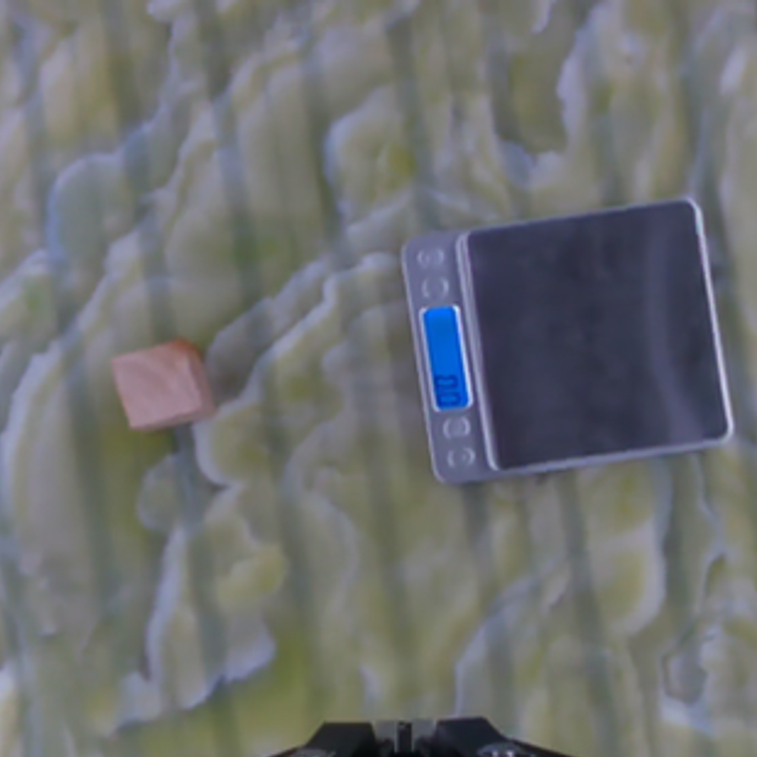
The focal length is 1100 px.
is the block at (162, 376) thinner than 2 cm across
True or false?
false

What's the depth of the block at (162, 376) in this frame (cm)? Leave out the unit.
44.5

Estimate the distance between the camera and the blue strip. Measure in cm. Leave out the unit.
46.7

